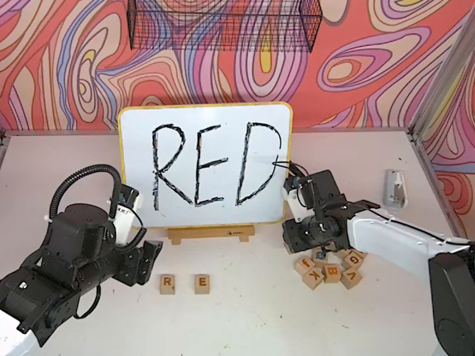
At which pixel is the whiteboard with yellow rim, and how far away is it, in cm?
(189, 164), 91.4 cm
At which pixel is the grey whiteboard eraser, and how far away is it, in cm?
(395, 183), 108.6 cm
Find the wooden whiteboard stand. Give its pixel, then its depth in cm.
(175, 235), 96.7 cm
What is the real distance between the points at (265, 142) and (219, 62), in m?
0.308
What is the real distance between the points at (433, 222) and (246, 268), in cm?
46.5
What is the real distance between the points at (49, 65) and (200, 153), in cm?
48.2
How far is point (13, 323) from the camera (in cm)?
48.8
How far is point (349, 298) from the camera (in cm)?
92.5
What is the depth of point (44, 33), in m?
1.034
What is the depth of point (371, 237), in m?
0.643
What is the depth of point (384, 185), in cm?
109.4
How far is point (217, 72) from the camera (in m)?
1.127
